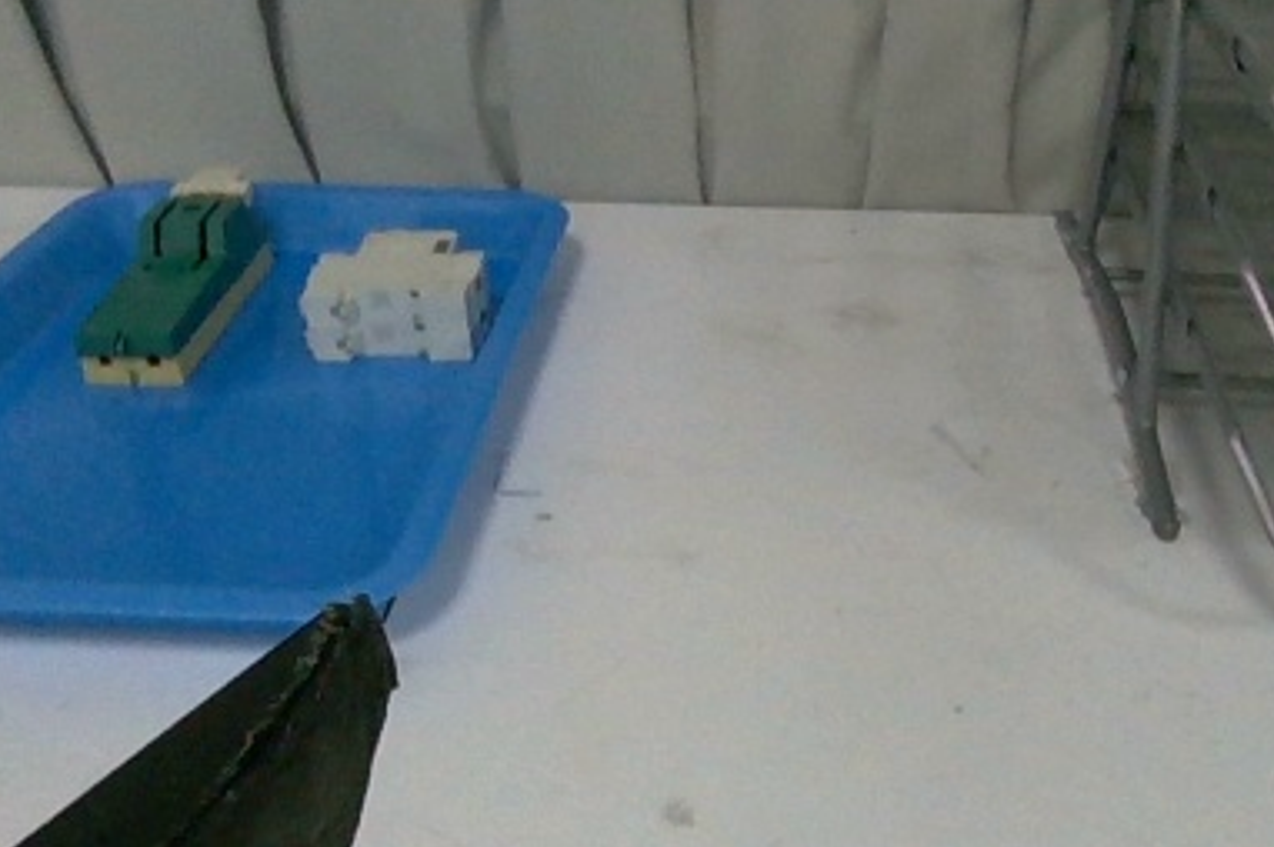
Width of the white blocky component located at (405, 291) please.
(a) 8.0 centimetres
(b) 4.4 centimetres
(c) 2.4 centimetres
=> (a)
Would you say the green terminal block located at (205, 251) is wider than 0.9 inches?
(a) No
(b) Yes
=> (b)
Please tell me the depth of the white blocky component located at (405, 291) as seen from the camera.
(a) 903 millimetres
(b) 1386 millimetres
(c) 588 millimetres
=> (c)
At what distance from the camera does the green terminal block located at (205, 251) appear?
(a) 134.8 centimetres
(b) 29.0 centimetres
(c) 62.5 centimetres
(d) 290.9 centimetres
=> (c)
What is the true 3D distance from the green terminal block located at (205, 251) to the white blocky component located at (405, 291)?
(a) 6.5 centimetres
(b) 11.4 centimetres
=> (b)
